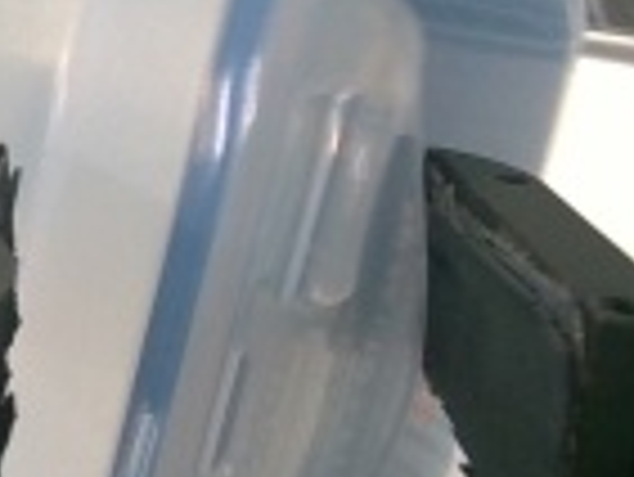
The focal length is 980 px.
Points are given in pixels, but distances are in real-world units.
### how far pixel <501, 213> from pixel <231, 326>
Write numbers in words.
one inch

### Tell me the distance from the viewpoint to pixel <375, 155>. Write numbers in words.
four inches

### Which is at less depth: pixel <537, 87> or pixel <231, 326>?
pixel <231, 326>

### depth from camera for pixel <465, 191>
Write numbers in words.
four inches

